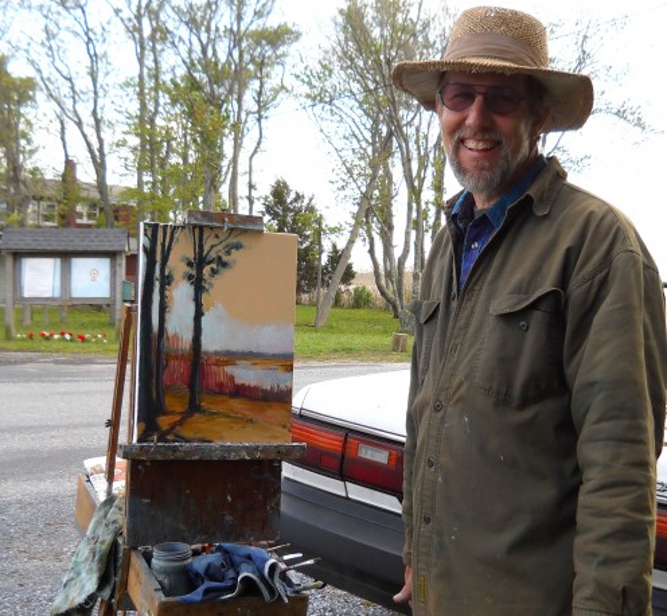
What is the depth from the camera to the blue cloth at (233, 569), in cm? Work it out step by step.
Opposite edges: (177, 597), (288, 595)
Physical size across the line of sight: about 33.1 cm
Size in the image = sqrt((288 - 177)^2 + (597 - 595)^2) = 111 px
Focal length: about 820 px
Depth = focal length * physical size / size in the image = 820 * 33.1 / 111 = 244.5 cm
